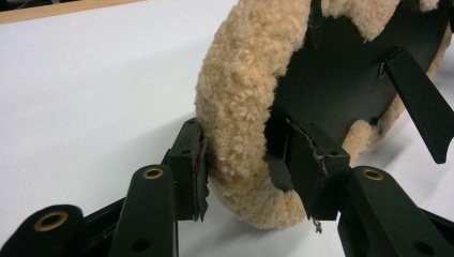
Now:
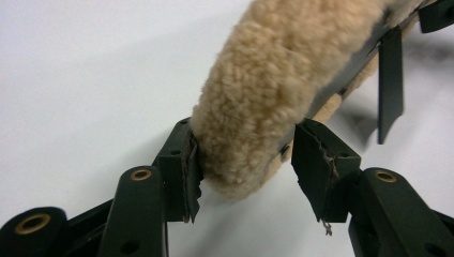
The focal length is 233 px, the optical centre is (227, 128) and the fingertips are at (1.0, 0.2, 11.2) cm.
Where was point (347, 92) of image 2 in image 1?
[384, 125]
